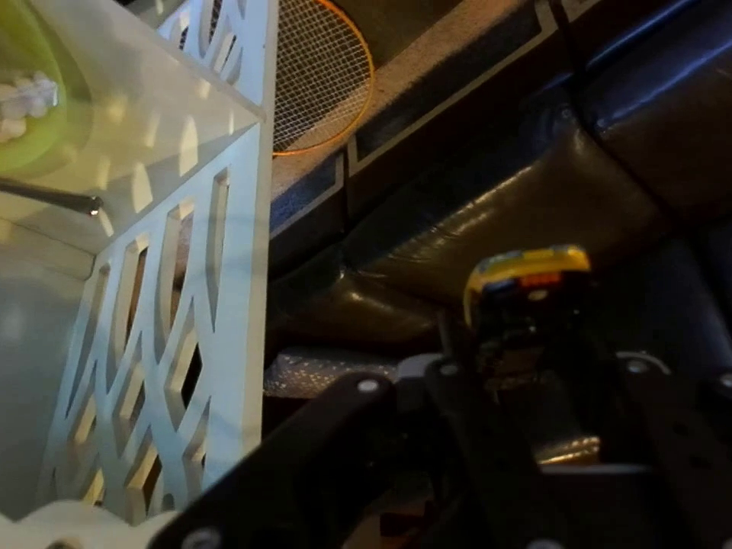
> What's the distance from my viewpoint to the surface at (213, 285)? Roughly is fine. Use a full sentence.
From the viewpoint of this photo, the surface at (213, 285) is 368 millimeters away.
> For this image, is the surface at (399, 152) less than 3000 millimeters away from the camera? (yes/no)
Yes.
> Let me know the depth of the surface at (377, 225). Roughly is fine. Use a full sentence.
The distance from the camera to the surface at (377, 225) is 1253 millimeters.
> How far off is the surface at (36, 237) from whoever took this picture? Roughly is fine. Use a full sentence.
The range from the camera to the surface at (36, 237) is 476 millimeters.
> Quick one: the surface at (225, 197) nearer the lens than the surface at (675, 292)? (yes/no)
Yes.
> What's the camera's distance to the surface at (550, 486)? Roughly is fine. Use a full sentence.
The camera sees the surface at (550, 486) at a depth of 87 millimeters.
